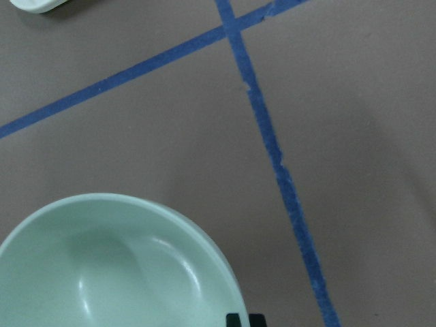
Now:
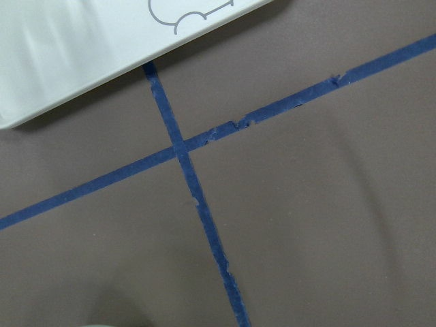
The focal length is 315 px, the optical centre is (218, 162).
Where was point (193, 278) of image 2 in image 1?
[240, 173]
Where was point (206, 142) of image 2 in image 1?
[262, 19]
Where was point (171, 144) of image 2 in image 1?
[221, 23]
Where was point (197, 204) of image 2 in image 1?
[249, 89]
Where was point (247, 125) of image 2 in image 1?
out of view
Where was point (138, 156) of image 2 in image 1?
[183, 38]
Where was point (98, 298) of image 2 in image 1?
hidden
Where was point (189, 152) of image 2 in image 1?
[242, 31]
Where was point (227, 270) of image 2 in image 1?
[281, 163]
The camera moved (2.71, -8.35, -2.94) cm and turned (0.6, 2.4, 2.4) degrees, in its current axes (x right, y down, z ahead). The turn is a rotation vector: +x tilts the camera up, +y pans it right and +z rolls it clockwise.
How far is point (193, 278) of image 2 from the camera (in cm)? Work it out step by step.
Match in image 1: (240, 173)
Lens distortion: small
Corrected for the turn = (240, 173) rotated by (-0.6, -2.4, -2.4) degrees = (227, 176)
Parallax in y = 176 - 278 = -102 px
Pixels from centre = 176 - 162 = 14 px
Depth = (focal length * move down - pixels from centre * move ahead) / parallax = (315 * (-8.35) - 14 * (-2.94)) / (-102) = (-2630.25 - (-41.16)) / (-102) = -2589.09 / (-102) = 25.4 cm
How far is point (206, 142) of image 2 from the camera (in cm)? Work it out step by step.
Match in image 1: (262, 19)
Lens distortion: small
Corrected for the turn = (262, 19) rotated by (-0.6, -2.4, -2.4) degrees = (243, 22)
Parallax in y = 22 - 142 = -120 px
Pixels from centre = 22 - 162 = -140 px
Depth = (focal length * move down - pixels from centre * move ahead) / parallax = (315 * (-8.35) - (-140) * (-2.94)) / (-120) = (-2630.25 - 411.6) / (-120) = -3041.85 / (-120) = 25.3 cm
